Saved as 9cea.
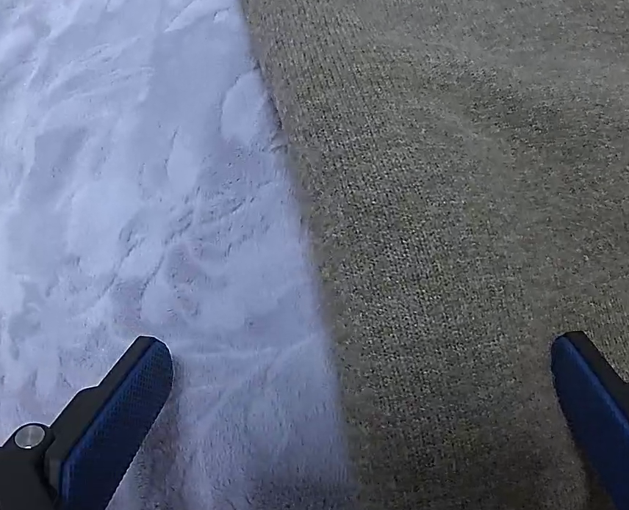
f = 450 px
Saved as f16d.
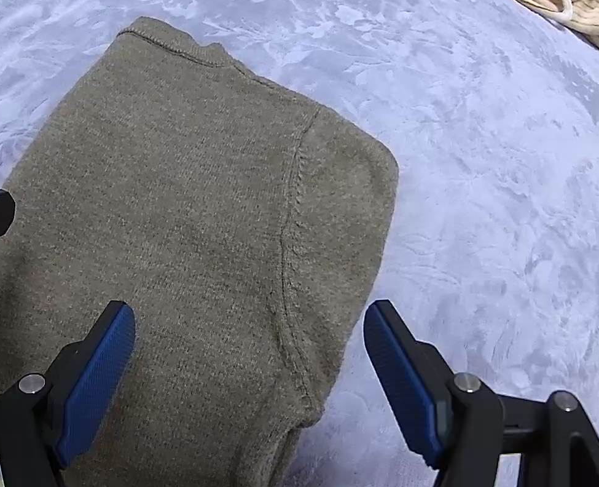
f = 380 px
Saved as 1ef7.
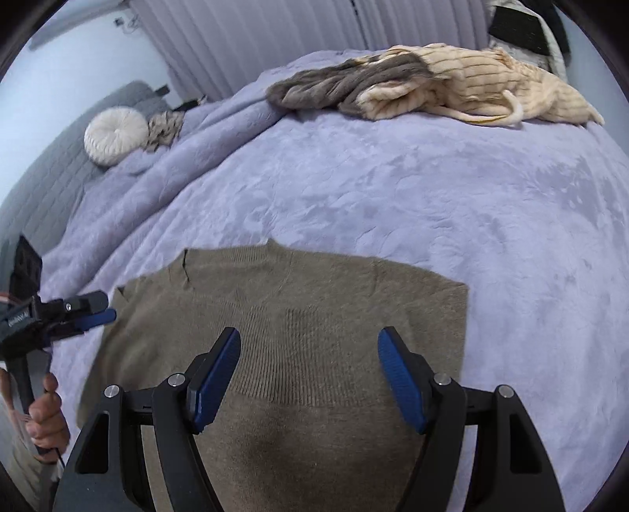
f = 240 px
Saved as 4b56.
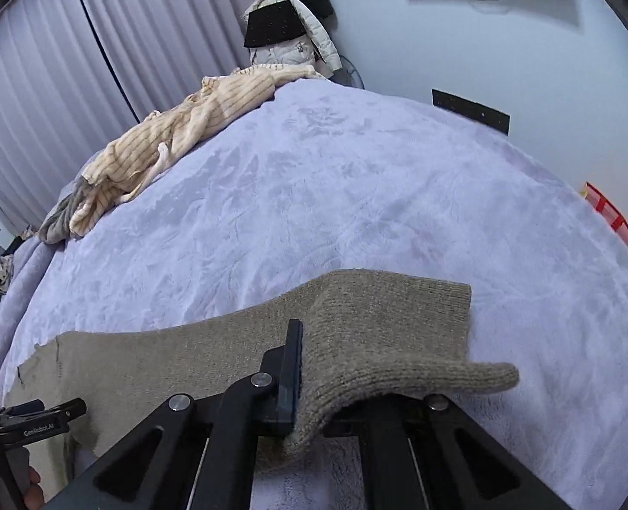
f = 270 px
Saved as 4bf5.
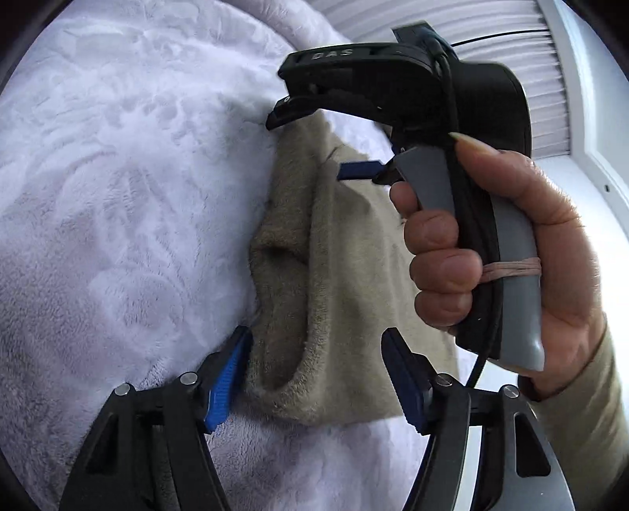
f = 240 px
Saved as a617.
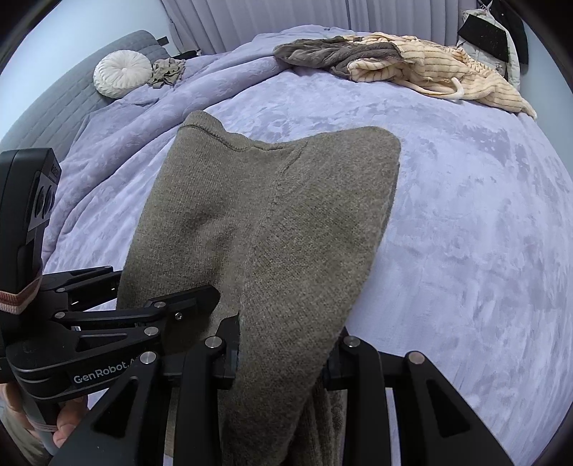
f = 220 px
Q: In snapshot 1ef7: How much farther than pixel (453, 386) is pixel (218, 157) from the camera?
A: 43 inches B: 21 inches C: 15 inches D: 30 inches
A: C
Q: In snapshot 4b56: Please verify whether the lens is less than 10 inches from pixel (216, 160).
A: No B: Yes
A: A
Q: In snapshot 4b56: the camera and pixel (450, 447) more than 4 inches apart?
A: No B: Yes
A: A
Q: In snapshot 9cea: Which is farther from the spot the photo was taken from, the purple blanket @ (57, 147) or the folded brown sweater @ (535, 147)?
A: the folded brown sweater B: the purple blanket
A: B
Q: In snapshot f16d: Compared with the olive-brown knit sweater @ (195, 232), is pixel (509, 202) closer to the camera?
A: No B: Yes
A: A
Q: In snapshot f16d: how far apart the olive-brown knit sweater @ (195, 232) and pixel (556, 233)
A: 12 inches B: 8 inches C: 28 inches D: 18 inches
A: A
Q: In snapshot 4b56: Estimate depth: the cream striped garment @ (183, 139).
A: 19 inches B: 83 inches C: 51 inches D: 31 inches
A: A
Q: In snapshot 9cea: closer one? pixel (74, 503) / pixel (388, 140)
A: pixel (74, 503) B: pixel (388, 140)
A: A
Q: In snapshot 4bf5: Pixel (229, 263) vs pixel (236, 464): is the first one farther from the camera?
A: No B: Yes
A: B
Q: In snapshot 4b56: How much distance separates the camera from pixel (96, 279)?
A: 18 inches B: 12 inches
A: B
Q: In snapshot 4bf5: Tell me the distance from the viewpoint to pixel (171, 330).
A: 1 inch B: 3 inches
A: B
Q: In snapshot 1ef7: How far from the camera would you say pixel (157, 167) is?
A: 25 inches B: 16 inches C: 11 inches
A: B
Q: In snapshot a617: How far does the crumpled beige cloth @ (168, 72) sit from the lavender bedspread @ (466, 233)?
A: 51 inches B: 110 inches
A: A
